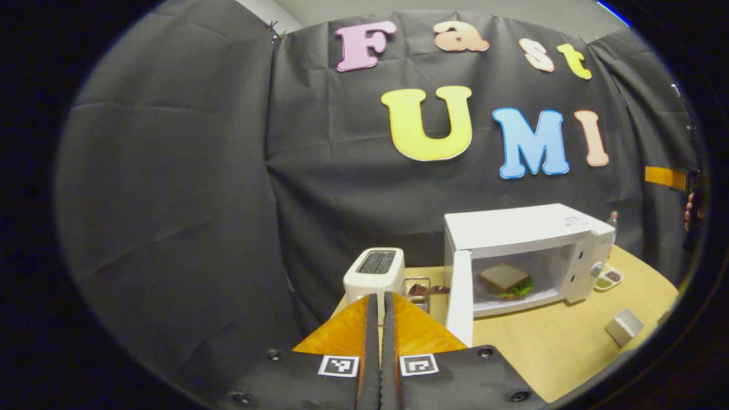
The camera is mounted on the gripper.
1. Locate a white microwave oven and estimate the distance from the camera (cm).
(529, 229), 41 centimetres
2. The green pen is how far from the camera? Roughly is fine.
I'd need a view that shows the green pen, and this one doesn't.
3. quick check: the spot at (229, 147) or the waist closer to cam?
This photo doesn't show any waist.
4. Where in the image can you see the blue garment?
No blue garment in view, so I can't say.
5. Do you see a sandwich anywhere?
yes
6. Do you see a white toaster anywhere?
yes
